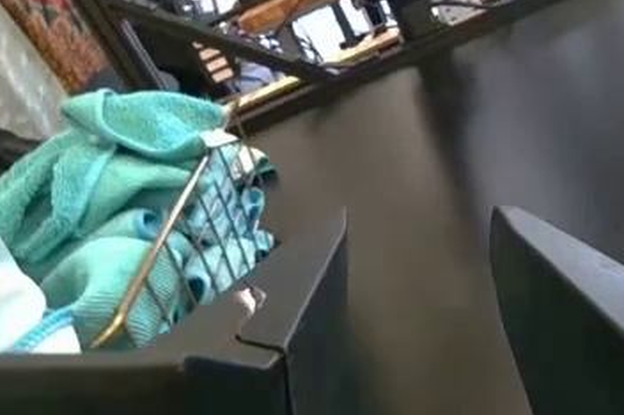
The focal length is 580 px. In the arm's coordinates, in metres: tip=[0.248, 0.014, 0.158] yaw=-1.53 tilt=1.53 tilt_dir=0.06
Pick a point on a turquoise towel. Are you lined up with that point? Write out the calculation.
Turquoise towel: at (109, 204)
Spot straight below the gripper: below the image
Offset right in the image ≈ -0.182 m
Offset up in the image ≈ 0.174 m
Image right, in the arm's axes = (cos(yaw), sin(yaw)) = (cos(-1.53), sin(-1.53)) = (0.041, -0.999)
Image up, in the arm's axes = (-sin(yaw), cos(yaw)) = (0.999, 0.041)
Move = offset right × image right + offset up × image up = -0.182 × (0.041, -0.999) + 0.174 × (0.999, 0.041) = (0.166, 0.189) m
New position = tip + move = (0.248, 0.014) + (0.166, 0.189) = (0.414, 0.203) m
Distance to move = √(0.166² + 0.189²) = 0.252 m
Lined up (within 0.02 m)? 0.252 ≥ 0.02, so no
